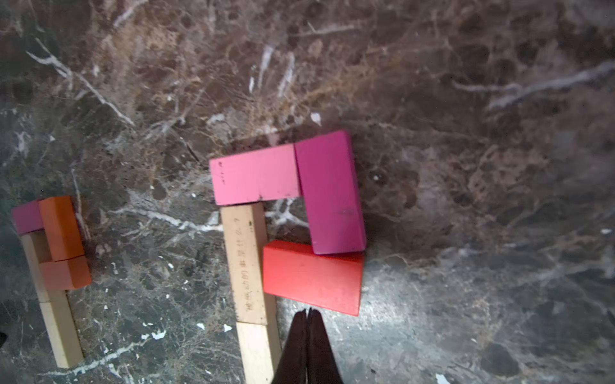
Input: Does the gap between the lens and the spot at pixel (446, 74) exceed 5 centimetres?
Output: Yes.
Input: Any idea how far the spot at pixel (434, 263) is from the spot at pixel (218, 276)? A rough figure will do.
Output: Around 15 centimetres.
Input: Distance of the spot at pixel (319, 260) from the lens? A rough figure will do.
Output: Around 12 centimetres.
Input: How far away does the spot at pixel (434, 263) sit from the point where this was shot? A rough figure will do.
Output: Around 12 centimetres.
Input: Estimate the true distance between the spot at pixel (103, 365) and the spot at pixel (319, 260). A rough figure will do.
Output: Around 31 centimetres.
